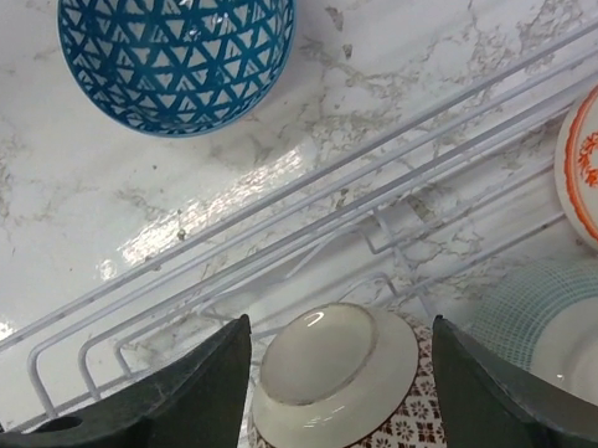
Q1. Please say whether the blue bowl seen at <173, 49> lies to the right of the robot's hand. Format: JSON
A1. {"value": false}

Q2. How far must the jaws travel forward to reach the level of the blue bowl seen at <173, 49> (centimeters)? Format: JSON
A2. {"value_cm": 19.6}

